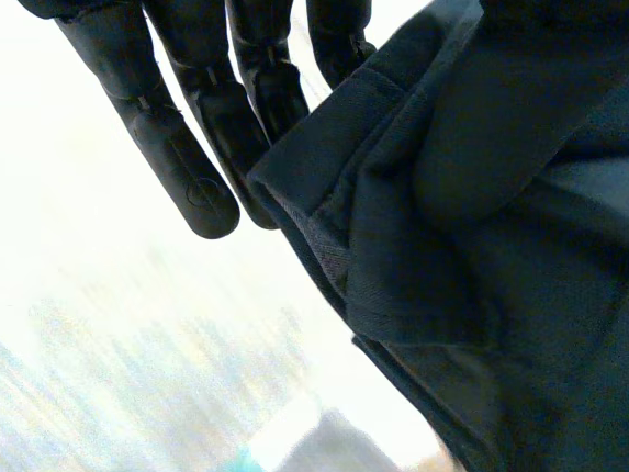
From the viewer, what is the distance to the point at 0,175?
0.424m

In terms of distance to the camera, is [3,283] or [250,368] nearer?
[3,283]

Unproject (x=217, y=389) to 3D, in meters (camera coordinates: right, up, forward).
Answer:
(-0.115, -0.183, 0.516)

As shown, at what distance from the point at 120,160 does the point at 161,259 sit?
11.5cm

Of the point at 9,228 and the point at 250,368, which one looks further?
the point at 250,368

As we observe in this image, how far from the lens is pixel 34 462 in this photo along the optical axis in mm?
458

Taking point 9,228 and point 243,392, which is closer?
point 9,228

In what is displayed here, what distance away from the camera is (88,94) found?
44.2cm

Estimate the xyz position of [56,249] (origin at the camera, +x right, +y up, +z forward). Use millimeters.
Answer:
(-266, -14, 447)

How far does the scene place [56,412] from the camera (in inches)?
18.15

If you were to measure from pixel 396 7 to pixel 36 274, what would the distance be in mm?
524

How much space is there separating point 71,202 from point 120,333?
0.488 ft

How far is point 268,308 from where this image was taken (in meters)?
0.528

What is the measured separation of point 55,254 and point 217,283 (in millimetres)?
170

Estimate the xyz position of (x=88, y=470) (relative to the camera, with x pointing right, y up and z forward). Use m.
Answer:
(-0.248, -0.257, 0.475)

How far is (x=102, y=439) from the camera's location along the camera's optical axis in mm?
478

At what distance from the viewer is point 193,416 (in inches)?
20.04

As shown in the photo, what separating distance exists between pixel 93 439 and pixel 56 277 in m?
0.184

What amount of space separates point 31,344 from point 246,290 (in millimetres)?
227

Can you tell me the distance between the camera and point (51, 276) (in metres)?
0.448

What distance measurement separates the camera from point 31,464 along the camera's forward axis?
0.457 metres
